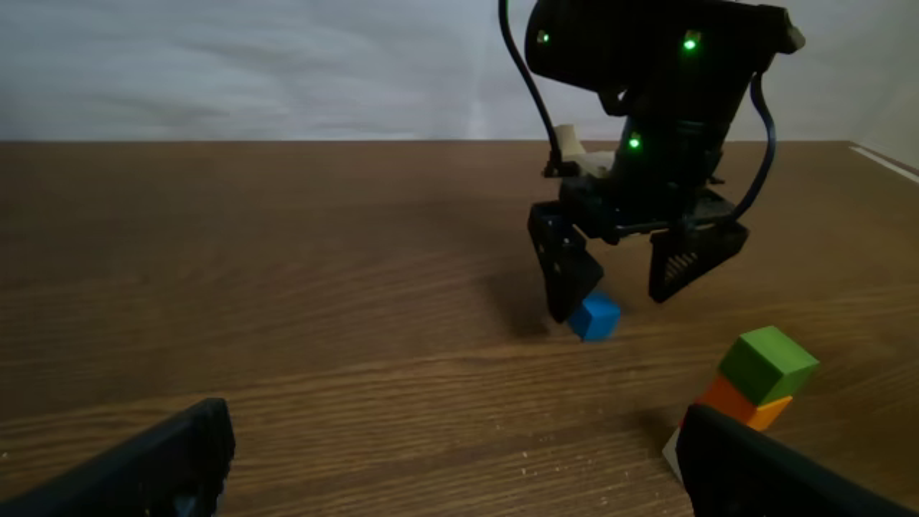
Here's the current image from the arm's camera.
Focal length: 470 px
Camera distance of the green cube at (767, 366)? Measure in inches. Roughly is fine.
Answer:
About 9in.
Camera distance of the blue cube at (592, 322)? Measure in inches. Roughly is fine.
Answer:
About 14in.
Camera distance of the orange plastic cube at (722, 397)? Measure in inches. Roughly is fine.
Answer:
About 10in.
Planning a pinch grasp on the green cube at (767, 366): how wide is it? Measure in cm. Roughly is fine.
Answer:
About 4cm.
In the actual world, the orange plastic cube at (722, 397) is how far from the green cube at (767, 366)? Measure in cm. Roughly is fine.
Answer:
About 4cm.
